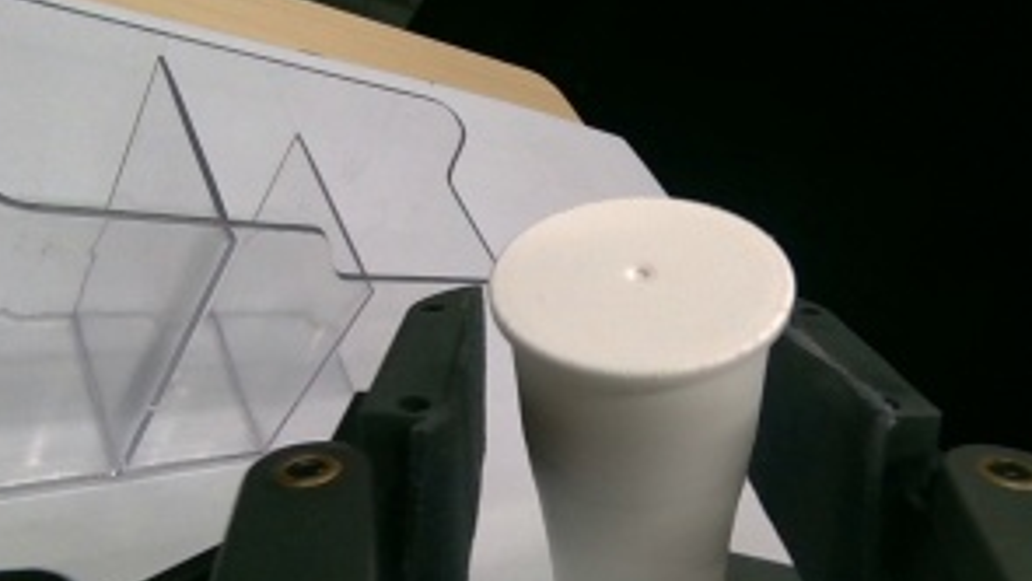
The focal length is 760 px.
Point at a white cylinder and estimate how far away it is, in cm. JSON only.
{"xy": [645, 285], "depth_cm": 7.5}
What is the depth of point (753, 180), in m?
1.008
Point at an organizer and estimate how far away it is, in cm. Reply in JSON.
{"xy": [180, 194], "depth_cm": 17.7}
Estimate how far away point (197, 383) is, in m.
0.188
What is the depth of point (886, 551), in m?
0.077
